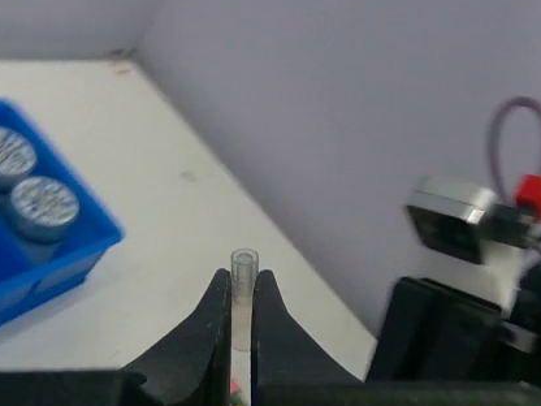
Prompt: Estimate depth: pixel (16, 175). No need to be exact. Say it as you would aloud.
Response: Forty-eight centimetres.

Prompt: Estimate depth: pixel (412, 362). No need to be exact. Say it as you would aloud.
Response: Twenty-six centimetres.

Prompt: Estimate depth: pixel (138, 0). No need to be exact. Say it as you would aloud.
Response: Eighty-six centimetres.

